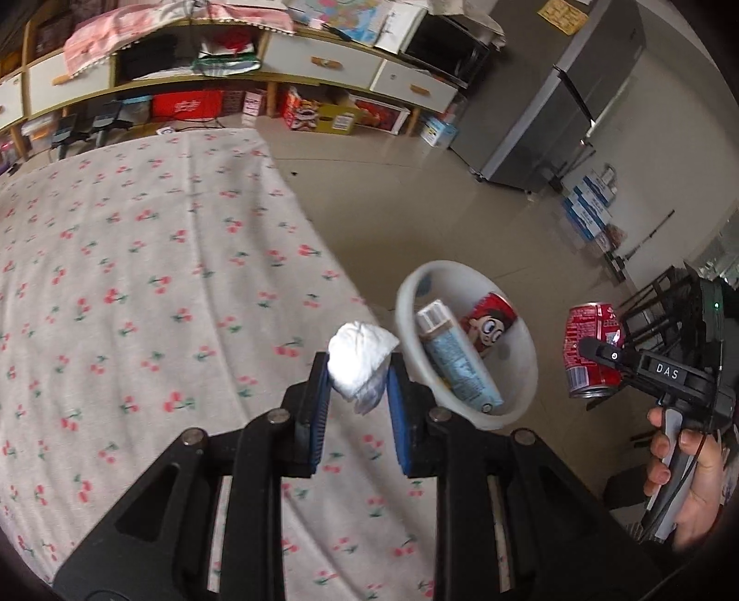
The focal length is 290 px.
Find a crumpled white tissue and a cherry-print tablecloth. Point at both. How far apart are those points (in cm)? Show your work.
Crumpled white tissue: at (360, 358), depth: about 11.1 cm
Cherry-print tablecloth: at (138, 277), depth: about 15.3 cm
Gap across the image: about 15.7 cm
Depth gap = 15.3 - 11.1 = 4.2 cm
Straight-line distance = sqrt(gap across the image^2 + depth gap^2) = sqrt(15.7^2 + 4.2^2) = 16.3 cm
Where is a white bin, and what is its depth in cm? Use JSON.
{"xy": [407, 296], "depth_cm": 25.1}
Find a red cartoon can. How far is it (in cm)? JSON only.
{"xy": [492, 323], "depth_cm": 28.0}
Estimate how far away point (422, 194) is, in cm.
101.9
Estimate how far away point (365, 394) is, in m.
0.11
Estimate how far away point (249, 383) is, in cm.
15.0
